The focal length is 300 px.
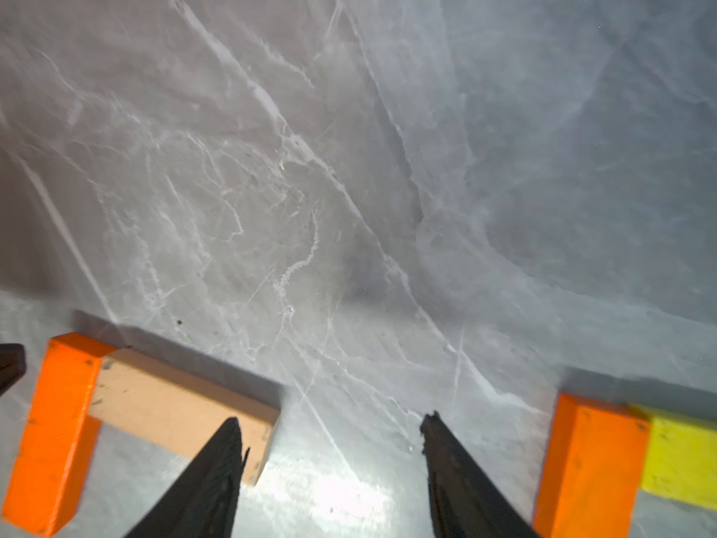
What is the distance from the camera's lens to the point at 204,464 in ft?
0.236

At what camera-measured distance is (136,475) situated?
0.498ft

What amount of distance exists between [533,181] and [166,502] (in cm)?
17.3

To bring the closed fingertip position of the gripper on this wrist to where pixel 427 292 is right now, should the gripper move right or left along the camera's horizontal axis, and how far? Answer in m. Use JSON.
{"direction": "right", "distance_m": 0.040}

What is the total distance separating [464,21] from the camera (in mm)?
148

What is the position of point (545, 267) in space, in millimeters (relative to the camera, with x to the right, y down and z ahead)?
(87, -1, 149)

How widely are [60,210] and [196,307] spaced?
3.61 inches

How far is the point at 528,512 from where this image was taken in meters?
0.151

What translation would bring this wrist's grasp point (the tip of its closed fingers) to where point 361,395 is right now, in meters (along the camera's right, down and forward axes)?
(0.008, 0.009, 0.055)

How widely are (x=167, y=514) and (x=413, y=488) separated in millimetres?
124

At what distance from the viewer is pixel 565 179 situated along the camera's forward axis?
14.9 centimetres

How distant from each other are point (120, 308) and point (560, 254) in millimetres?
222

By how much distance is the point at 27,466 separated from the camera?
0.138 m

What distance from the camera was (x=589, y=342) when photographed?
0.149m

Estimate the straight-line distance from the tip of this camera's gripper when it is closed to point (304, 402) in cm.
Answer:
6.0

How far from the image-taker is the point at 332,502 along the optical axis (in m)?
0.151

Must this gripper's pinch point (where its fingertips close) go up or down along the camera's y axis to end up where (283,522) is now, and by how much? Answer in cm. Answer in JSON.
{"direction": "down", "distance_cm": 7.0}

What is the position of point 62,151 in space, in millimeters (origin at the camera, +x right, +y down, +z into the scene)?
(-161, -60, 150)

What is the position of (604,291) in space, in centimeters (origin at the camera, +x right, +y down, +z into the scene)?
(11.2, 0.9, 14.9)

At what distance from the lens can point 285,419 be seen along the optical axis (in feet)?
0.495

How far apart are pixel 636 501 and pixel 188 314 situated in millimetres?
227

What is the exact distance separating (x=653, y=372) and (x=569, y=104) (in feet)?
0.396
